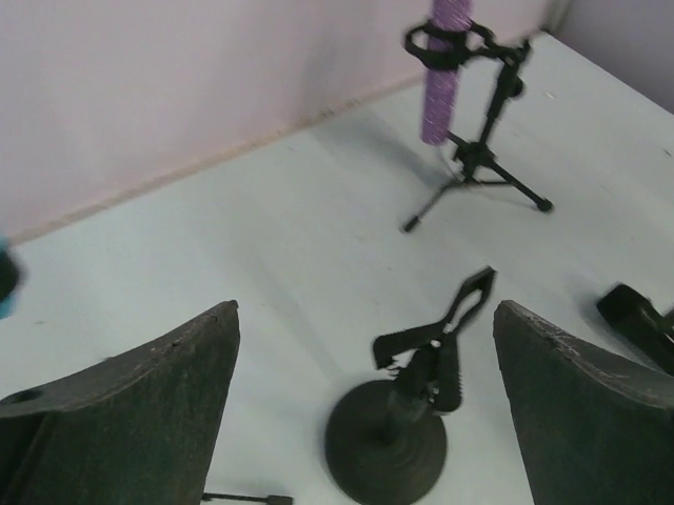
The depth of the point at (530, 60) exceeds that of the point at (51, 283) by 27.6 cm.
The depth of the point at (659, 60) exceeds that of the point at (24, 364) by 28.8 cm.
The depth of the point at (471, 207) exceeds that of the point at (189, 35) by 8.3 cm.
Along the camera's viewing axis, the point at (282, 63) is 57.9 cm out.
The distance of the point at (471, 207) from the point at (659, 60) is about 49.5 cm.
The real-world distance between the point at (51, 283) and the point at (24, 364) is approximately 8.8 cm.
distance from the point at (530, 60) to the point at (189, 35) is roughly 57.8 cm
